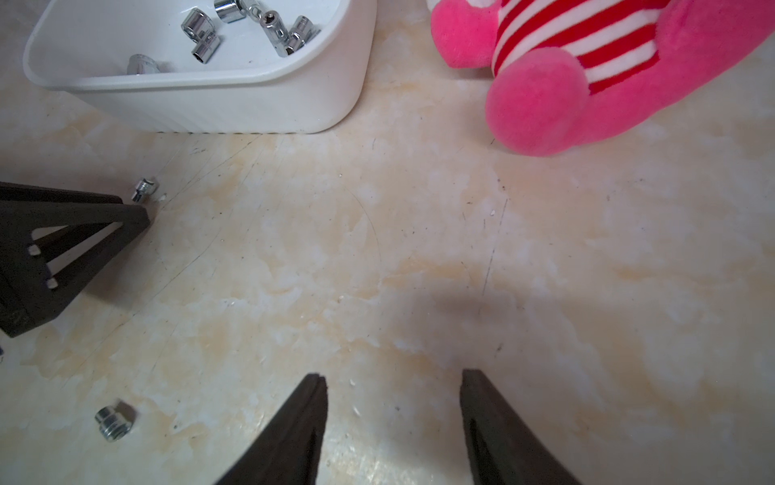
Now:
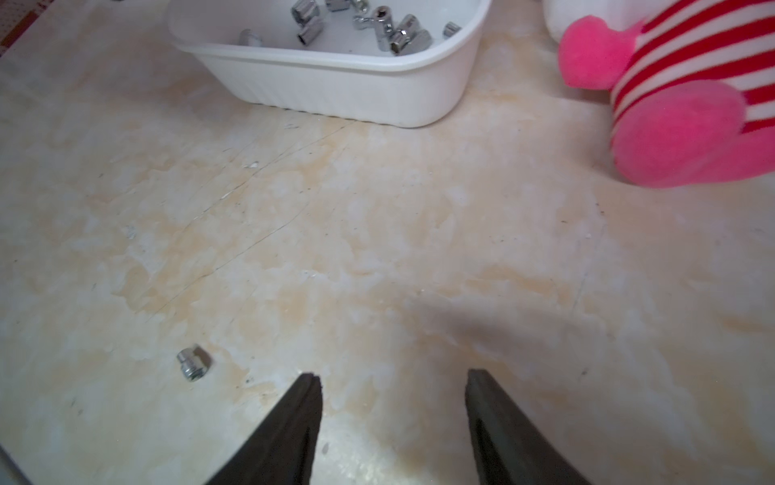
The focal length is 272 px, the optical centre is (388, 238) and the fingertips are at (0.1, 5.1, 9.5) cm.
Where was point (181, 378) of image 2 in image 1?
[102, 440]
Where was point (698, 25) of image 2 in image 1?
out of view
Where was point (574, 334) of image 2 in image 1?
[487, 312]
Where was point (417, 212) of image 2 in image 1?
[330, 218]
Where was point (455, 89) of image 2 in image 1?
[350, 86]
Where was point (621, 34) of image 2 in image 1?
[485, 10]
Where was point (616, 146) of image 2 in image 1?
[487, 123]
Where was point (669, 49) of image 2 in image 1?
[522, 20]
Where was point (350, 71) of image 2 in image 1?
[231, 86]
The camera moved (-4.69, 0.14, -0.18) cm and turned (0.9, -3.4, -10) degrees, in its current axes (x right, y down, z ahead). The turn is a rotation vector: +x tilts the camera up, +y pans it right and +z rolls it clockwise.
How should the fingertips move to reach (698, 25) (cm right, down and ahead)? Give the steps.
Match in image 1: out of view, so can't triangulate
Depth by eye ≈ 12.6 cm
Right of the camera ≈ 14.5 cm
Down from the camera ≈ -9.3 cm
From the fingertips = (right, down, depth) - fingertips = (14.5, -9.3, 12.6) - (0.1, 5.1, 9.5) = (14.4, -14.4, 3.1) cm
Between the fingers? no
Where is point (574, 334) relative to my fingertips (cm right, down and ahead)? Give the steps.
Match in image 1: (487, 312)
Lens distortion: small
Corrected for the turn = (487, 312) rotated by (-0.9, 3.4, 10) degrees = (491, 336)
Shift in x = 491 - 574 = -83 px
Pixels from centre = 491 - 388 = 103 px
Depth = (focal length × move right - pixels from centre × move ahead) / shift = (272 × (-4.69) - 103 × (-0.18)) / (-83) = (-1275.68 - (-18.54)) / (-83) = -1257.14 / (-83) = 15.1 cm
Right of the camera ≈ 10.3 cm
Down from the camera ≈ 5.0 cm
From the fingertips = (right, down, depth) - fingertips = (10.3, 5.0, 15.1) - (0.1, 5.1, 9.5) = (10.2, -0.1, 5.6) cm
Between the fingers? no
